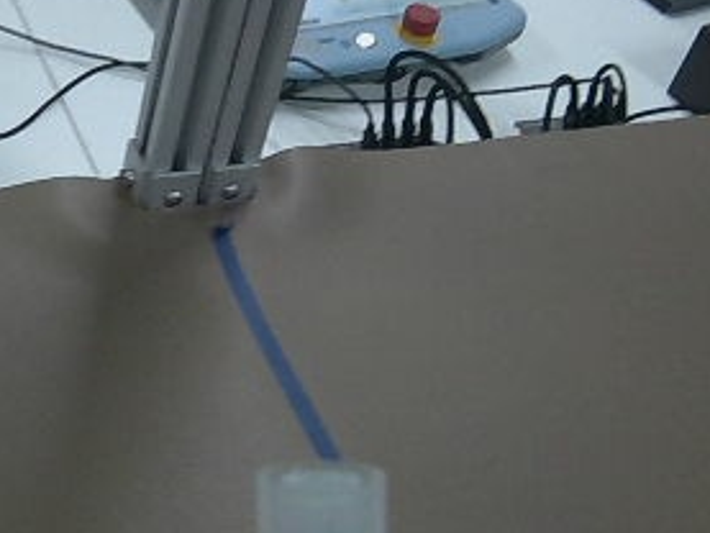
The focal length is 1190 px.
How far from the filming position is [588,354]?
62.1 centimetres

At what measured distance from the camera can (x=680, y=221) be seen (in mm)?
729

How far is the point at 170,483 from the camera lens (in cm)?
49.1

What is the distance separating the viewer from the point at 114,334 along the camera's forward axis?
1.773 feet

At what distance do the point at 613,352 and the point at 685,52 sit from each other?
56.1cm

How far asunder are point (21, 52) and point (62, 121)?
83 millimetres

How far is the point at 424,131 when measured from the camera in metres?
0.830

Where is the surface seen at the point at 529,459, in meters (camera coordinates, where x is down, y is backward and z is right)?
(0.088, -0.557, 0.079)

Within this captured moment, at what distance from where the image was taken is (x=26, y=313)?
1.754ft

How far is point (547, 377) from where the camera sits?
600 millimetres

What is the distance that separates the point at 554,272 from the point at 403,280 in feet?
0.302

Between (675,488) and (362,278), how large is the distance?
17.9 centimetres

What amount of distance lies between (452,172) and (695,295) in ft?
0.494

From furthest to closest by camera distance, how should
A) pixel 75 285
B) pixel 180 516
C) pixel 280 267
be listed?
pixel 280 267
pixel 75 285
pixel 180 516

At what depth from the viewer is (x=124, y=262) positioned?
575 mm

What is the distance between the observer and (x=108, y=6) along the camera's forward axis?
0.927m

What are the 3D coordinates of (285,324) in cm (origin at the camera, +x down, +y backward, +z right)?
(2.8, -57.7, -3.4)

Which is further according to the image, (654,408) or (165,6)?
(654,408)

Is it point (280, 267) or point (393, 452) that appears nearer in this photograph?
point (393, 452)

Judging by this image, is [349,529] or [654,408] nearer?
[349,529]

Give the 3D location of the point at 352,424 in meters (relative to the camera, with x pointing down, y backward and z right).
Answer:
(0.071, -0.542, -0.002)

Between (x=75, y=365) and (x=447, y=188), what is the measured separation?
0.856 feet

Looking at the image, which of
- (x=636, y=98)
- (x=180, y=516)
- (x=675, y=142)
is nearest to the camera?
(x=180, y=516)
